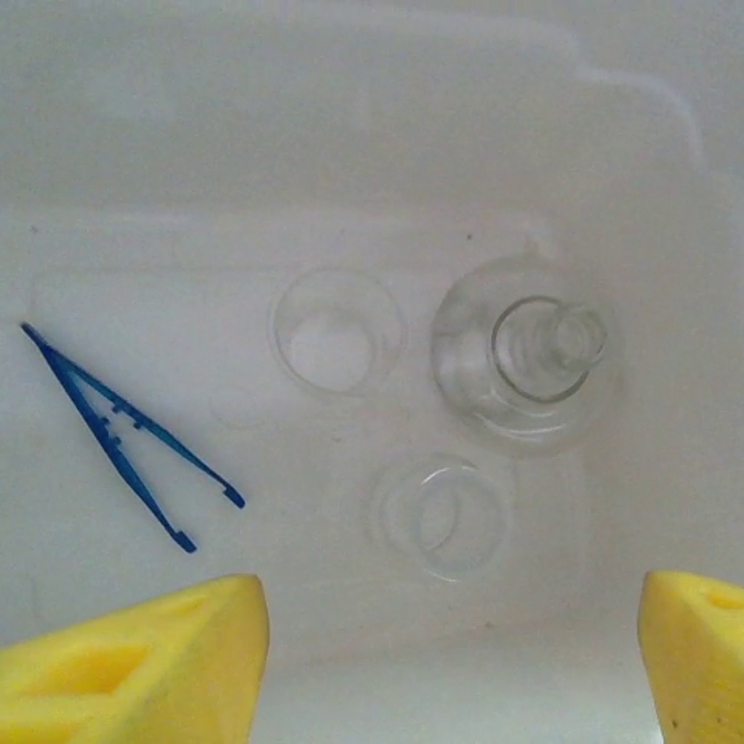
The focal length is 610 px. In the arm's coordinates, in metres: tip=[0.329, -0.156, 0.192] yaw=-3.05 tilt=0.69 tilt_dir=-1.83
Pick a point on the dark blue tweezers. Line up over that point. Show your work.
Dark blue tweezers: pixel (68, 372)
Where the gripper would land: (337, 529)
Gap right in the picture ≈ -0.107 m
Gap up in the picture ≈ 0.062 m
Picture right, in the arm's axes = (cos(yaw), sin(yaw)) = (cos(-3.05), sin(-3.05)) = (-0.996, -0.091)
Picture up, in the arm's axes = (-sin(yaw), cos(yaw)) = (0.091, -0.996)
Move = gap right × picture right + gap up × picture up = -0.107 × (-0.996, -0.091) + 0.062 × (0.091, -0.996) = (0.112, -0.052) m
New position = tip + move = (0.329, -0.156) + (0.112, -0.052) = (0.441, -0.208) m
Length of the move = √(0.112² + (-0.052)²) = 0.123 m
Lined up to begin with (within 0.02 m)? 0.123 ≥ 0.02, so no
